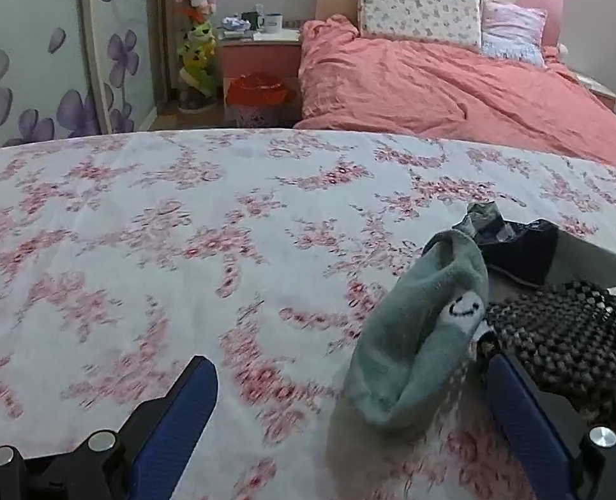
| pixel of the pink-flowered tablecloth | [101, 253] |
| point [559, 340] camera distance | 140 millimeters |
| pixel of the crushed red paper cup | not visible |
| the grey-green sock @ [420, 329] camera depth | 151 millimeters |
